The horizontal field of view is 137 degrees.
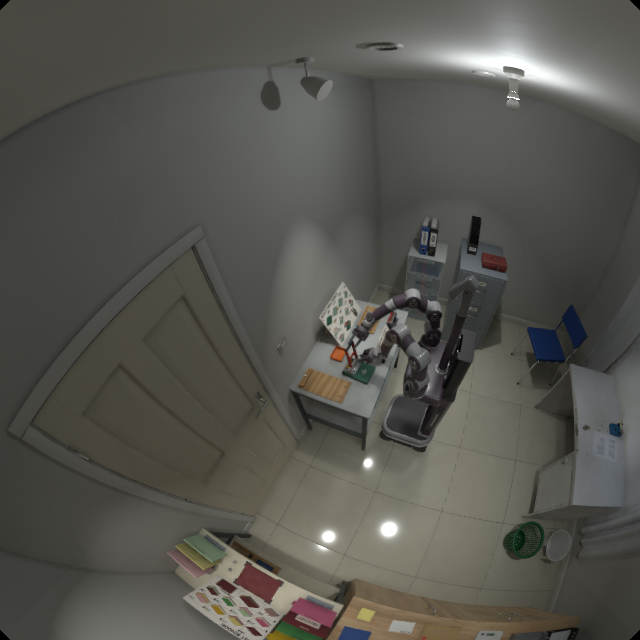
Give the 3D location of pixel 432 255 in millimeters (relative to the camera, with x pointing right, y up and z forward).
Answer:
(1134, 650, 2491)

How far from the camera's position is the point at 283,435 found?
76.07 inches

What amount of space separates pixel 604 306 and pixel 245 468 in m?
3.71

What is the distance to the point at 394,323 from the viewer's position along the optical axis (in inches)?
80.84

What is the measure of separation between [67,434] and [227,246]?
89.9 centimetres

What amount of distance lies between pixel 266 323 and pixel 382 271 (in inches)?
91.15

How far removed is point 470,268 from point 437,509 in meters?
2.10

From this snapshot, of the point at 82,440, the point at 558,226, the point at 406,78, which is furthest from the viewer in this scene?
the point at 558,226

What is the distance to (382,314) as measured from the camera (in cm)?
149.0

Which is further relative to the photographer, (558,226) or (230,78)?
(558,226)

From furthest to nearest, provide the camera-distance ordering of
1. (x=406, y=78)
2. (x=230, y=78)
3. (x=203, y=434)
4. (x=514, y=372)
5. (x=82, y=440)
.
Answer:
(x=514, y=372)
(x=406, y=78)
(x=203, y=434)
(x=230, y=78)
(x=82, y=440)

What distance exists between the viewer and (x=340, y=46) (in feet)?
1.97

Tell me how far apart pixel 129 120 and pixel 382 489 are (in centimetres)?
262.3

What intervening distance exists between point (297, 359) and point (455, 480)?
170.1cm

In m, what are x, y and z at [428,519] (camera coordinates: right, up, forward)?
(0.870, -1.599, 1.611)

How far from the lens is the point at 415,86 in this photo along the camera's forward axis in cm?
162.7

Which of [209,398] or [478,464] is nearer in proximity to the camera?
[209,398]

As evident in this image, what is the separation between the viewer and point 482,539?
53.65 inches

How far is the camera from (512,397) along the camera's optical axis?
2.19 meters

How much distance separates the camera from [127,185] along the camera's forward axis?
1.803ft

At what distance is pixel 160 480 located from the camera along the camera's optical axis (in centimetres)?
86.9

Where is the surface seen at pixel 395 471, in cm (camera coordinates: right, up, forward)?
(63.9, -128.1, 196.0)

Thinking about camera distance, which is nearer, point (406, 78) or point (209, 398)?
point (209, 398)
